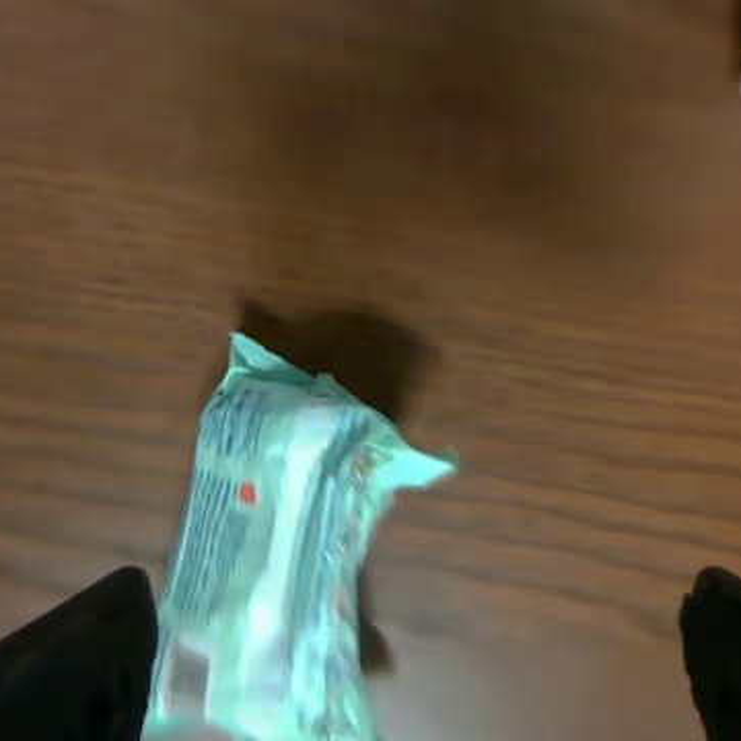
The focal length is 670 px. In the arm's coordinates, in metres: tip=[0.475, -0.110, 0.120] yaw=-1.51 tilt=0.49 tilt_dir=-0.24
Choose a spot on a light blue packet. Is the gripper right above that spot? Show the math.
Light blue packet: at (307, 462)
Where the gripper would land: (350, 481)
Offset right in the picture ~ -0.013 m
Offset up in the picture ~ 0.013 m
Picture right, in the arm's axes = (cos(yaw), sin(yaw)) = (cos(-1.51), sin(-1.51)) = (0.061, -0.998)
Picture up, in the arm's axes = (-sin(yaw), cos(yaw)) = (0.998, 0.061)
Move = offset right * picture right + offset up * picture up = -0.013 * (0.061, -0.998) + 0.013 * (0.998, 0.061) = (0.012, 0.014) m
Goal = tip + move = (0.475, -0.110) + (0.012, 0.014) = (0.487, -0.096) m
Length of the move = sqrt(0.012**2 + 0.014**2) = 0.018 m
Lined up (within 0.02 m)? 0.018 < 0.02, so yes
